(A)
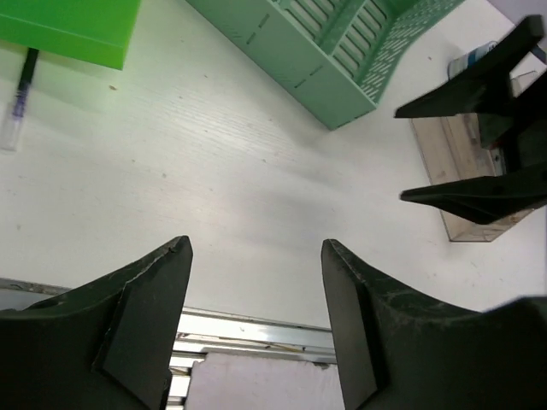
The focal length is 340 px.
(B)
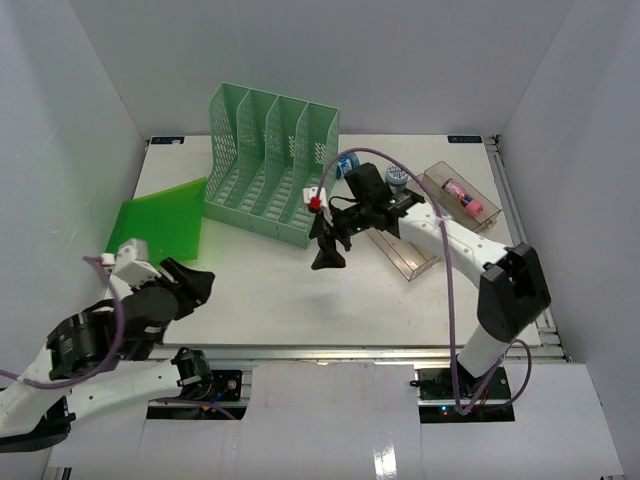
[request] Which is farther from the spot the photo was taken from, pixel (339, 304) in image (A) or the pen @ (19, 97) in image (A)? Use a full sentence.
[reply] Of pixel (339, 304) in image (A) and the pen @ (19, 97) in image (A), the camera is farther from the pen @ (19, 97) in image (A).
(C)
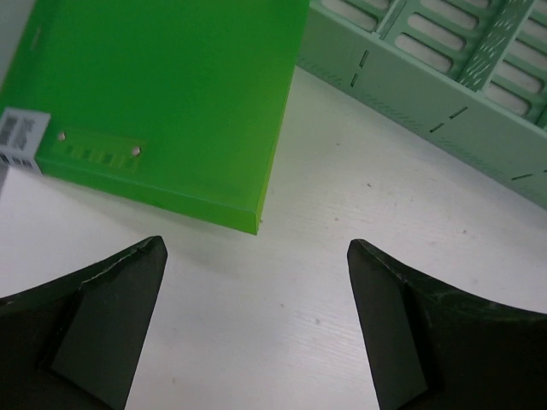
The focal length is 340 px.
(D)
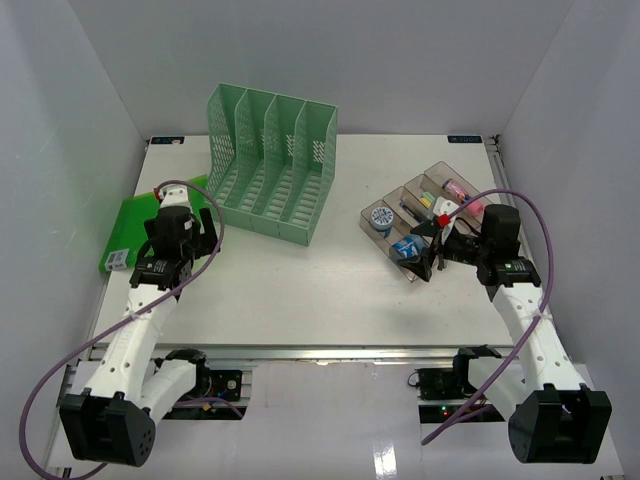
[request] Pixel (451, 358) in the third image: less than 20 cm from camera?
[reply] yes
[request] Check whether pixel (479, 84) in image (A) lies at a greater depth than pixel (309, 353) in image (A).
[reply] no
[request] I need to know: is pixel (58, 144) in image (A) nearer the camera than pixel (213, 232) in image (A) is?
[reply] yes
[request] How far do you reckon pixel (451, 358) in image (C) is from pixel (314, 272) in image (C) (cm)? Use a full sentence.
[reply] Going straight from pixel (451, 358) in image (C) to pixel (314, 272) in image (C) covers 23.9 cm.
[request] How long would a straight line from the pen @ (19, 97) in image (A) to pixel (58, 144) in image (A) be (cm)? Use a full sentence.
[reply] The Euclidean distance from the pen @ (19, 97) in image (A) to pixel (58, 144) in image (A) measures 5.3 cm.
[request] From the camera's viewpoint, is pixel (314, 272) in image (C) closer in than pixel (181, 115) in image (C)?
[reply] no
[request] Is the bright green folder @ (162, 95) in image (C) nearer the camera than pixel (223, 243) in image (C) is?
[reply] yes
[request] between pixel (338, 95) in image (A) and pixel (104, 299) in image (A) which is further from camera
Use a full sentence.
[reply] As for pixel (338, 95) in image (A) and pixel (104, 299) in image (A), the farther away is pixel (338, 95) in image (A).
